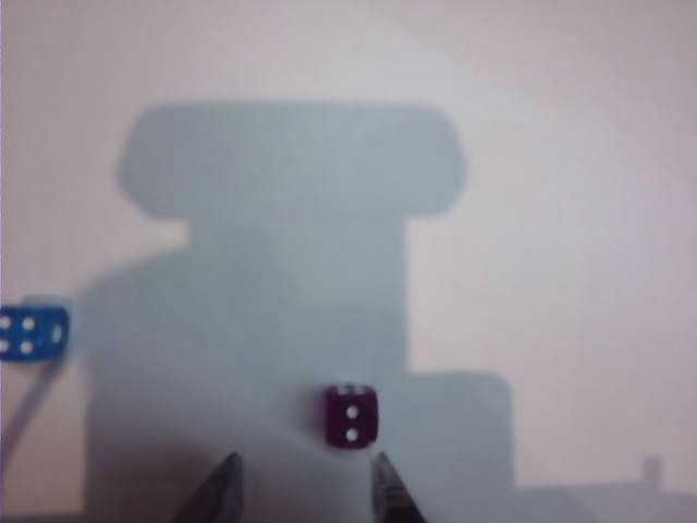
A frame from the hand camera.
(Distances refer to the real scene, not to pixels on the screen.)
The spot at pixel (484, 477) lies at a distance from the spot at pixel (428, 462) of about 15 mm.
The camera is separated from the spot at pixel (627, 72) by 130 mm.
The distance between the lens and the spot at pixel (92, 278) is 117 mm.
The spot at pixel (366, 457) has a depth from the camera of 122 mm.
